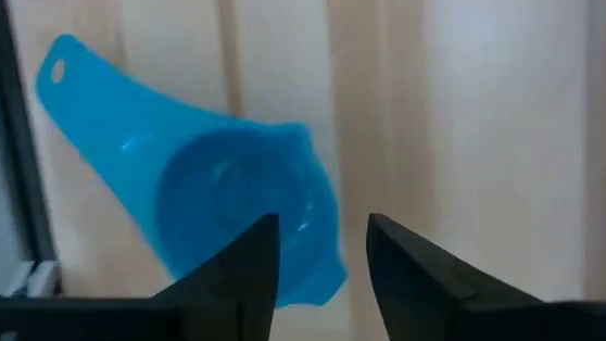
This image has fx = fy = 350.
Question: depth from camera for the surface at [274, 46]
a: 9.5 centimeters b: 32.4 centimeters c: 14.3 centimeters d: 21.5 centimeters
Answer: c: 14.3 centimeters

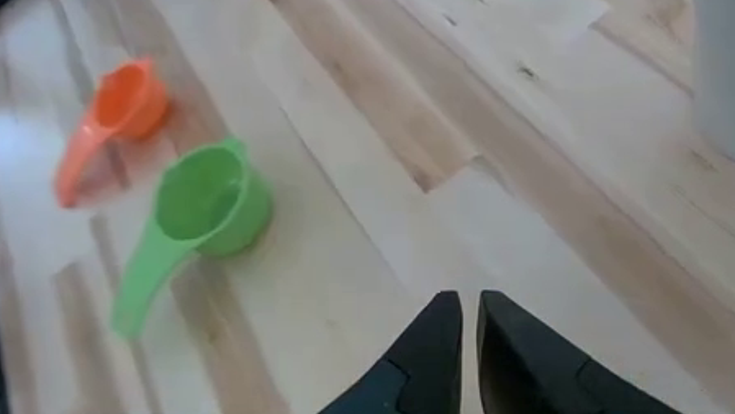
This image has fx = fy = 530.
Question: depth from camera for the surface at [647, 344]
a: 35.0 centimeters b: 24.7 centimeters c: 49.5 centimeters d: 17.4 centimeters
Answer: b: 24.7 centimeters

